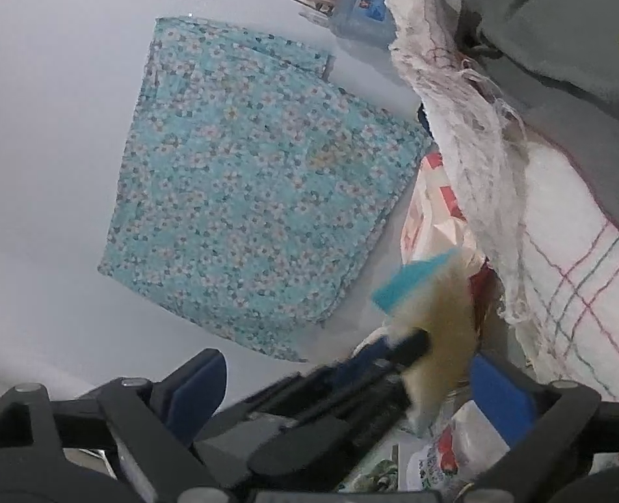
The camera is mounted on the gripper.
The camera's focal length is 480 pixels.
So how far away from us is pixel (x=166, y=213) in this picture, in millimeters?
I'd say 2104 millimeters.
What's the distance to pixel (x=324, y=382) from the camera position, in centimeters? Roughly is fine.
Approximately 28 centimeters.
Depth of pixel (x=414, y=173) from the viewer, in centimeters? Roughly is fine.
It's about 190 centimeters away.
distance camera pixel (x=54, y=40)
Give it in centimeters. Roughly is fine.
185 centimeters from the camera.
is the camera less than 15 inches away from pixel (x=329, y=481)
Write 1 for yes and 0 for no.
1
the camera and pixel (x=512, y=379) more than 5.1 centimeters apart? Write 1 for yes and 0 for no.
1
